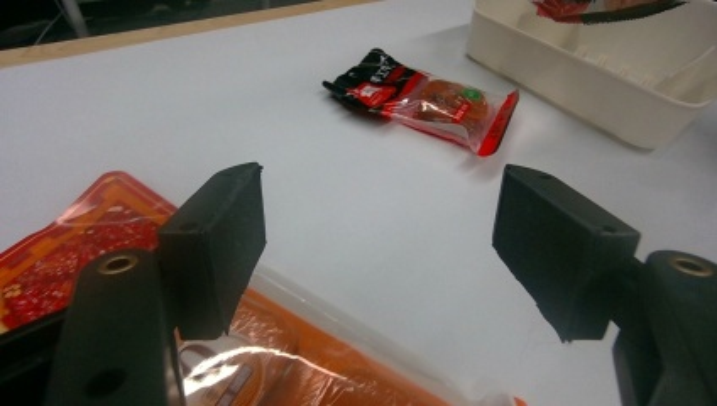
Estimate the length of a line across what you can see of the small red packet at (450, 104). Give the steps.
Actual size ~ 15.0 cm
Edges: (352, 67), (506, 126)
Apparent size = sqrt((506 - 352)**2 + (126 - 67)**2) = 165 px
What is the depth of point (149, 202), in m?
0.202
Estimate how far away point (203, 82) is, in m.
0.311
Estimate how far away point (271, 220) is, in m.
0.219
